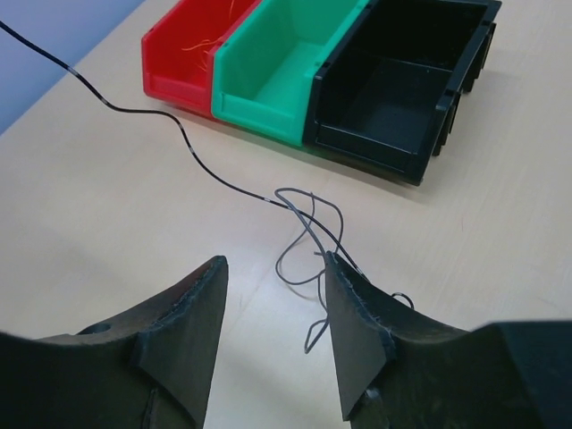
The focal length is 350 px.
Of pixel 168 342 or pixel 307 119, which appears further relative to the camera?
pixel 307 119

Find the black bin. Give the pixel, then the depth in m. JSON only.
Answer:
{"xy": [375, 150], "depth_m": 0.313}

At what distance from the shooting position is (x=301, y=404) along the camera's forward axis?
0.868 feet

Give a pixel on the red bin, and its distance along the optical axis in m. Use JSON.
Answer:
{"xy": [180, 80], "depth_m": 0.419}

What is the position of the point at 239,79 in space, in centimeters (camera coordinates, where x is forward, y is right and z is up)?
(39.7, -5.5, 15.5)

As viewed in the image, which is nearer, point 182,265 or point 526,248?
point 526,248

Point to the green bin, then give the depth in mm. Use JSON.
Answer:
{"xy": [264, 107], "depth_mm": 361}

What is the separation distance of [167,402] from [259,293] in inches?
9.43

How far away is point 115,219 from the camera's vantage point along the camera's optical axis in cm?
39.5

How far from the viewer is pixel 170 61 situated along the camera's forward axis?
0.45 m

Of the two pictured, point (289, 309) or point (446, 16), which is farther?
point (446, 16)

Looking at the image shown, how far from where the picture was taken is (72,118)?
0.51 metres

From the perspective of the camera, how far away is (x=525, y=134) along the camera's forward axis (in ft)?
1.08

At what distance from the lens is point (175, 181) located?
401mm

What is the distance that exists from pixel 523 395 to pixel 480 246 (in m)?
0.29

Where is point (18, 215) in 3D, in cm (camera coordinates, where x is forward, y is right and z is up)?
(43.5, -33.6, 0.2)

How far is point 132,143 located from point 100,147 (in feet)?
0.16

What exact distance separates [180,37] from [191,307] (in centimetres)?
45.2

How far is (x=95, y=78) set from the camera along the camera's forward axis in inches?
21.53

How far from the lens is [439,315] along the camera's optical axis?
27.2 centimetres
